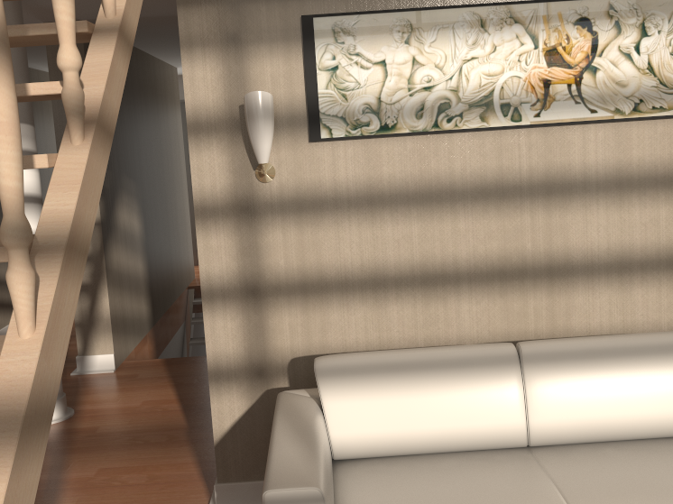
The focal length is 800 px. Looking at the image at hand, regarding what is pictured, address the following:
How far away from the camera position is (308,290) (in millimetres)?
3246

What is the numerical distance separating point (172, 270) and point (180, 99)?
2.91 meters

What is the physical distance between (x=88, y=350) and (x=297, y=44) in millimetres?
3284

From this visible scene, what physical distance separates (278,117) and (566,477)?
5.49 feet

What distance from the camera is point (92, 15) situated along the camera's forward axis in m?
5.12

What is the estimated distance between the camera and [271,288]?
324 cm

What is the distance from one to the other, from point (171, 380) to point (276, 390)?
2.17 meters

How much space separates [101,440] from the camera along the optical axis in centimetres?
426

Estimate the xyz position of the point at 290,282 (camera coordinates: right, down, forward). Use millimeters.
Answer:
(-188, 124, 3238)

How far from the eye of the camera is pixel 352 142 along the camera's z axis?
125 inches

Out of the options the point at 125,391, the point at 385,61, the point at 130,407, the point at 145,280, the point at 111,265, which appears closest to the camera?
the point at 385,61

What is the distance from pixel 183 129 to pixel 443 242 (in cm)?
730

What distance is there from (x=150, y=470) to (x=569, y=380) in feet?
6.77

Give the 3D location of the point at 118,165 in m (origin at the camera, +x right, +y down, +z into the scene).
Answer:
(-1.65, -0.66, 6.02)

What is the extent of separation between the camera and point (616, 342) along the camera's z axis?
113 inches

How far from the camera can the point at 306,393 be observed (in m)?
3.00

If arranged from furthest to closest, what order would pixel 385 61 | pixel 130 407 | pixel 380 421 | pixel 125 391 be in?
pixel 125 391 > pixel 130 407 > pixel 385 61 > pixel 380 421

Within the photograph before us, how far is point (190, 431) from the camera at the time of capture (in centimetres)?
432

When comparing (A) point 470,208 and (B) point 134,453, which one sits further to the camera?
(B) point 134,453

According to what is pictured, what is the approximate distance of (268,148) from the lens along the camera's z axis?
3.04 meters

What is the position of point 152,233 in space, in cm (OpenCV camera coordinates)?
(-163, -17, 706)

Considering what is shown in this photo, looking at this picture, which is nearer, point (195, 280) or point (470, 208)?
point (470, 208)

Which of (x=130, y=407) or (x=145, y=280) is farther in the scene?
(x=145, y=280)
